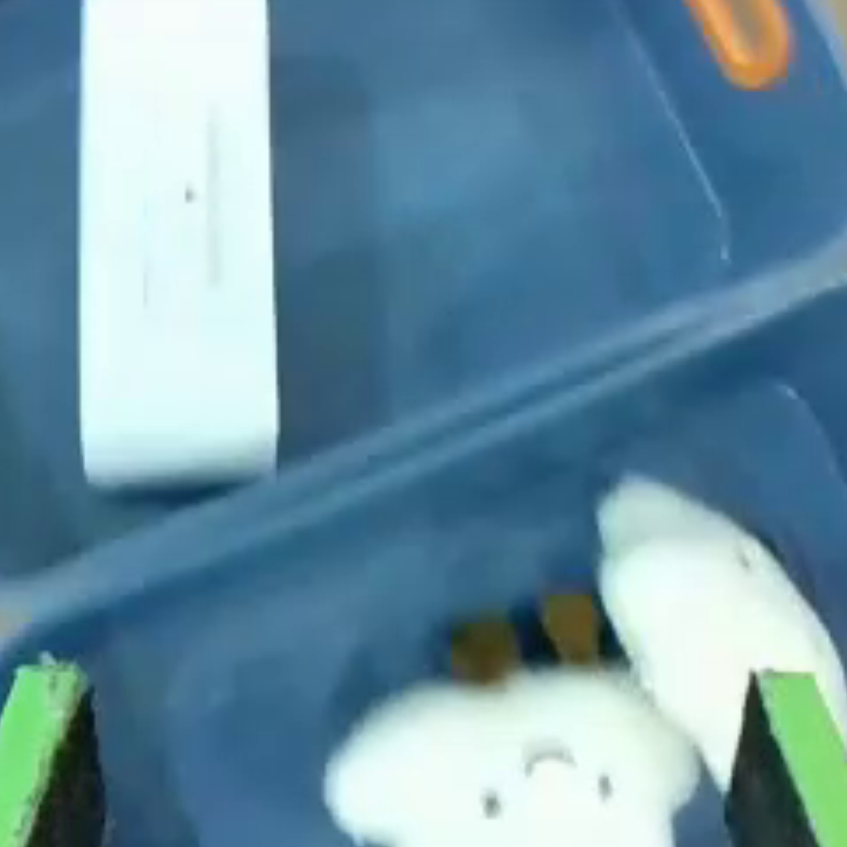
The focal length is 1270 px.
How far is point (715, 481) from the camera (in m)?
0.388
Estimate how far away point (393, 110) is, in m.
0.394
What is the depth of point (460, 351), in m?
0.383
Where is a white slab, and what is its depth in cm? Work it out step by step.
Location: (176, 229)
Edges: (78, 229), (271, 229)
Span in the image = 271 - 78 = 193 px
Real span: about 4.7 cm
Depth = focal length * real span / span in the image = 1270 * 4.7 / 193 = 30.9 cm
